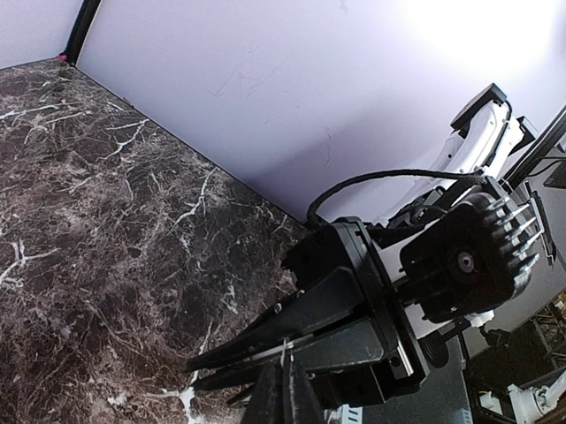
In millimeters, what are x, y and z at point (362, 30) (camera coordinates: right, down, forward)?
(160, -339, 477)

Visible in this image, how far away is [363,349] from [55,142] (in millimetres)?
467

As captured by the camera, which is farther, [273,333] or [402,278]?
[402,278]

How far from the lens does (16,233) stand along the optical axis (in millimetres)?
245

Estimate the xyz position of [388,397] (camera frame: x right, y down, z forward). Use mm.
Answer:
(59, 96, 131)

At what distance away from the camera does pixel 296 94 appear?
563 mm

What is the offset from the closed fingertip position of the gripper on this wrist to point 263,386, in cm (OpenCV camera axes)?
(-0.6, -0.6, -1.8)

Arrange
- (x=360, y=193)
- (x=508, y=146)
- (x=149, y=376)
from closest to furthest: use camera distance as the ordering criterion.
1. (x=149, y=376)
2. (x=508, y=146)
3. (x=360, y=193)

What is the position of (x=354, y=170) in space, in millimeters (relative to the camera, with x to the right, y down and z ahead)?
(165, -89, 618)

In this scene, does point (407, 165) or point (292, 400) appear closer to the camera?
point (292, 400)

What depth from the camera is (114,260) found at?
0.31 m

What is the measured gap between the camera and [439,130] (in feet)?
1.76

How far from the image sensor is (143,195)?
1.344 ft

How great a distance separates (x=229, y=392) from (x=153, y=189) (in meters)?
0.30

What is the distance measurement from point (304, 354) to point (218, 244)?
33.9cm

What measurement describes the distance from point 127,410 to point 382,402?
8.54 inches

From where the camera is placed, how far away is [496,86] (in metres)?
0.30

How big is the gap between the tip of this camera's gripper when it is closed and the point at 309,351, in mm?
22

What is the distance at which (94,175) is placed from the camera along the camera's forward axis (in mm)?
373

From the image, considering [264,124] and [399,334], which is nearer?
[399,334]

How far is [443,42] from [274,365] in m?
0.61

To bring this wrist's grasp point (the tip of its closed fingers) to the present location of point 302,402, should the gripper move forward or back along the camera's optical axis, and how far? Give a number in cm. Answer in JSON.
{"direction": "back", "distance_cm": 2.6}

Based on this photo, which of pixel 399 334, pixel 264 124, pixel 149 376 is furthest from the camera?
pixel 264 124

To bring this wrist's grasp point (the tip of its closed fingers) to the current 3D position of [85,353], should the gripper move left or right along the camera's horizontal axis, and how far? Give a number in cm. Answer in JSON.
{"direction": "left", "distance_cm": 17.7}

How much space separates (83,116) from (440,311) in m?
0.56

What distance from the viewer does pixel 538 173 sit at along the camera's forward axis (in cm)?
51.6

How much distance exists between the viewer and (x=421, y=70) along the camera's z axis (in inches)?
19.25
